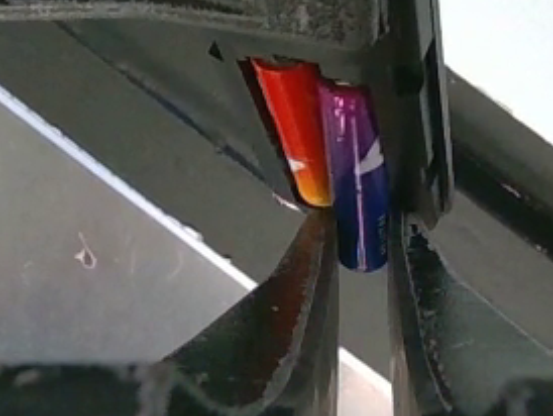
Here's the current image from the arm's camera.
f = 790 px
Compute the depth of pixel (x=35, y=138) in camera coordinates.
About 43.1 cm from the camera.
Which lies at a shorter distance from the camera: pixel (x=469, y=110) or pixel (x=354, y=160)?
That would be pixel (x=354, y=160).
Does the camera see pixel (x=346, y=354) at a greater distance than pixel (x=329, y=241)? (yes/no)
no
